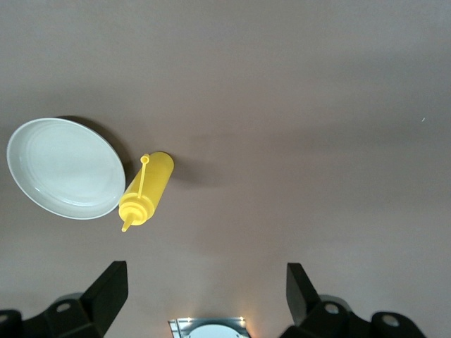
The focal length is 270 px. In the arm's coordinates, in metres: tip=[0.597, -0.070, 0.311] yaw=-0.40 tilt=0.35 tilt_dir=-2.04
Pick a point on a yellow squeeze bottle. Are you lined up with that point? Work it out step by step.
Yellow squeeze bottle: pixel (138, 203)
Spot straight below the gripper: (222, 121)
Gap right in the picture ≈ -0.104 m
Gap up in the picture ≈ -0.063 m
Picture right, in the arm's axes = (cos(yaw), sin(yaw)) = (cos(-0.40), sin(-0.40)) = (0.921, -0.389)
Picture up, in the arm's axes = (-sin(yaw), cos(yaw)) = (0.389, 0.921)
Move = gap right × picture right + gap up × picture up = -0.104 × (0.921, -0.389) + (-0.063) × (0.389, 0.921) = (-0.120, -0.018) m
New position = tip + move = (0.597, -0.070) + (-0.120, -0.018) = (0.477, -0.088) m
Length of the move = √((-0.120)² + (-0.018)²) = 0.121 m
Lined up (within 0.02 m)? 0.121 ≥ 0.02, so no
